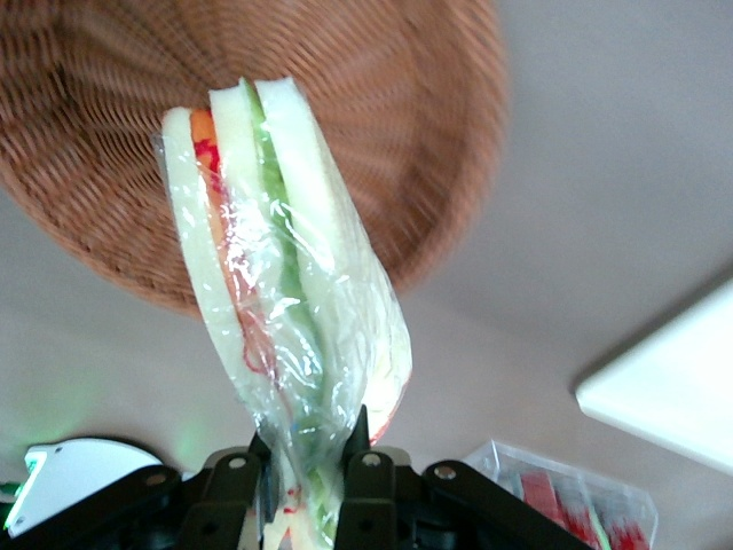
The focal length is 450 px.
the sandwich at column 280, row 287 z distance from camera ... 12.4 centimeters
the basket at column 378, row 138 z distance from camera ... 28.4 centimeters
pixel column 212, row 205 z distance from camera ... 12.1 centimeters
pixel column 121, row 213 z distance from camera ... 30.5 centimeters
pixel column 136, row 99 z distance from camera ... 26.2 centimeters
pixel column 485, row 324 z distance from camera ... 41.2 centimeters
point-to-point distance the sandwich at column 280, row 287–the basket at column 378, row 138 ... 18.8 centimeters
